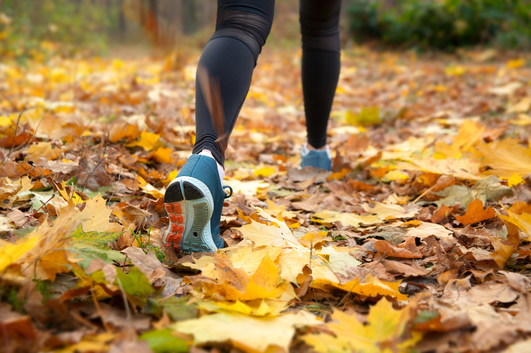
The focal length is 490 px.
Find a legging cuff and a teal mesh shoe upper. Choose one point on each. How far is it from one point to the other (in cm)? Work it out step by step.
Legging cuff: pixel (212, 150), depth ≈ 102.2 cm
Teal mesh shoe upper: pixel (213, 184), depth ≈ 99.9 cm
Gap across the image ≈ 7.2 cm
Depth gap = 102.2 − 99.9 = 2.3 cm
Straight-line distance = √(gap across the image² + depth gap²) = √(7.2² + 2.3²) = 7.6 cm
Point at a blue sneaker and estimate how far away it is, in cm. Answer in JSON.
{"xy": [195, 206], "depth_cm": 97.7}
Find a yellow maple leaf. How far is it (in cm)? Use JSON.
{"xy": [364, 286], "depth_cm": 88.0}
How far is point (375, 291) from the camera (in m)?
0.882
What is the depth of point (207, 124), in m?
1.031
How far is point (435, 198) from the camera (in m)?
1.399
